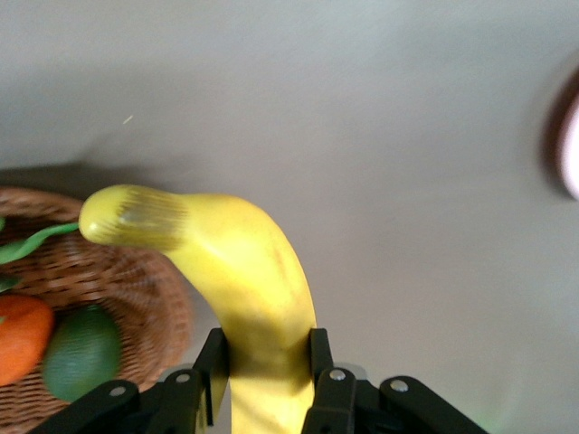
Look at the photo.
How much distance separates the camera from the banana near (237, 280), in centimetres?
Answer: Estimated at 11.2 cm.
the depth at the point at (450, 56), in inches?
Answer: Roughly 12.9 in.
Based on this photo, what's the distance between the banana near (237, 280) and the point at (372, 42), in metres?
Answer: I'd say 0.279 m.
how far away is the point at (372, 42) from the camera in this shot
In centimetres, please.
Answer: Somewhere near 30.9 cm.
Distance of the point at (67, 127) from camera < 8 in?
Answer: no
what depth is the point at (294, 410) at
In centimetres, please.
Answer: I'd estimate 13.3 cm.
